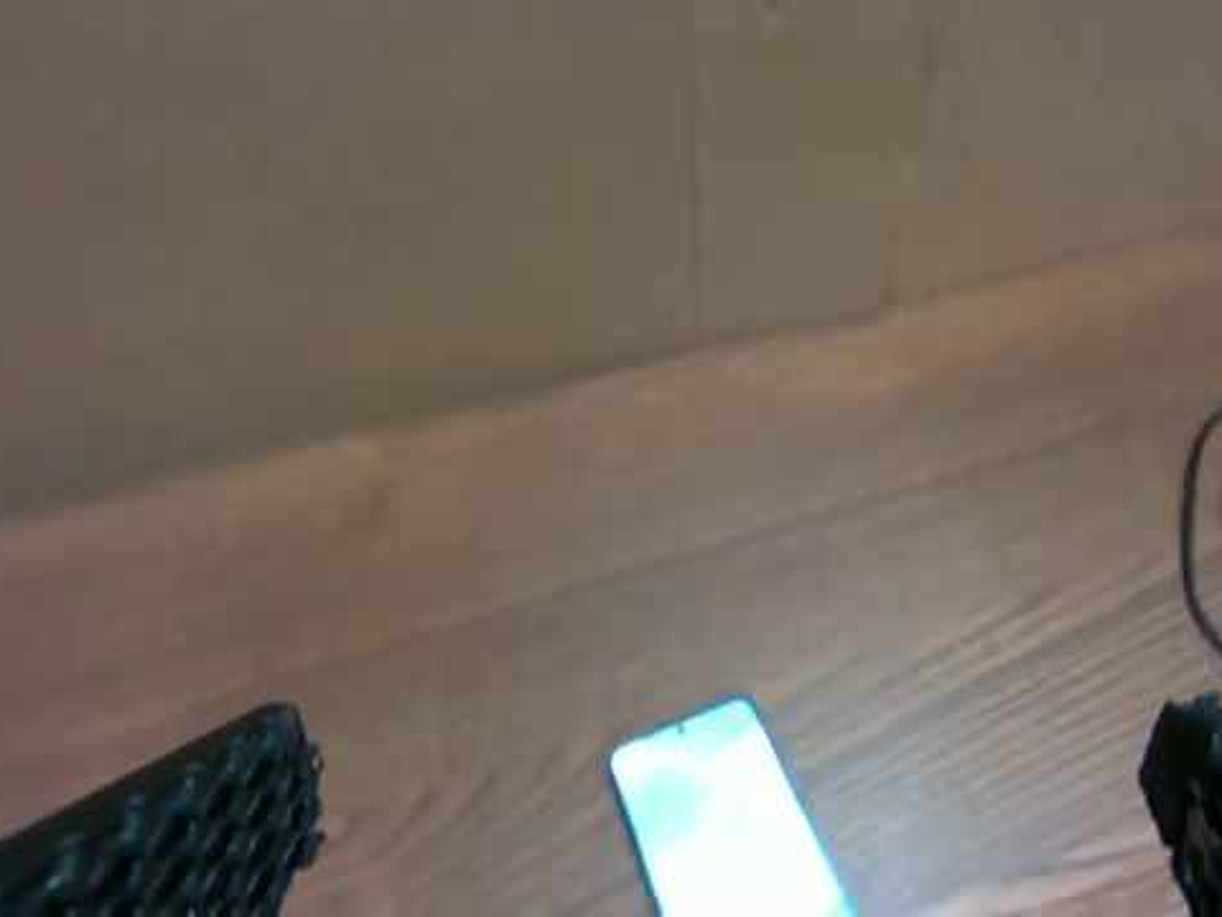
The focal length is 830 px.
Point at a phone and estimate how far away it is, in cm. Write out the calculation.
Position in the image: (729, 849)
Opposite edges: (644, 869), (801, 802)
Size in the image = √((801 − 644)² + (869 − 802)²) = 171 px
True size ≈ 7.4 cm
Depth = focal length × true size ÷ size in the image = 830 × 7.4 ÷ 171 = 35.9 cm
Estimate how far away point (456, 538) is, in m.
0.488
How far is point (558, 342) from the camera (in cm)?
56.4
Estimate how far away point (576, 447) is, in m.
0.533
